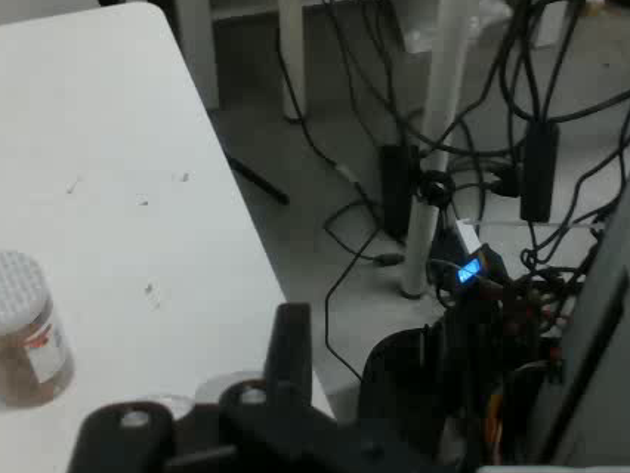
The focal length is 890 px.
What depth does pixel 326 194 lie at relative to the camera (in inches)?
62.34

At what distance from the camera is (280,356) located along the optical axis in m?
0.16

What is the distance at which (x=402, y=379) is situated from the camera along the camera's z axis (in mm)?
1166

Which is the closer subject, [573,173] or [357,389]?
[357,389]

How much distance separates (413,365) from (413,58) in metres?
0.85

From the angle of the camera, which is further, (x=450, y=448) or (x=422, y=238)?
(x=422, y=238)

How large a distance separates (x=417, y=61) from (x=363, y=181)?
36.5 centimetres

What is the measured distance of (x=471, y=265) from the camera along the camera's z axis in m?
1.10

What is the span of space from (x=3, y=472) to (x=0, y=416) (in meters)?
0.05

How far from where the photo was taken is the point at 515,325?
1.01m

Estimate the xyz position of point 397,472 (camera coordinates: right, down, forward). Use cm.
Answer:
(1.0, 2.9, 11.2)

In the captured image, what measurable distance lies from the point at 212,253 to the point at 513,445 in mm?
436

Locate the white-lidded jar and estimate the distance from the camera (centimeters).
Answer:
(8, 327), 63.1 centimeters

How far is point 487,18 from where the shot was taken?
1.87 m

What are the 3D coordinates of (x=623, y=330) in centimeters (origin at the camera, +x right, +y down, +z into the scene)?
(25.6, 7.8, 73.6)

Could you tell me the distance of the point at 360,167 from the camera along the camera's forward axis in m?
1.63

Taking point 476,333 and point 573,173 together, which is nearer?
point 476,333

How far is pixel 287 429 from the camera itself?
5.08 inches
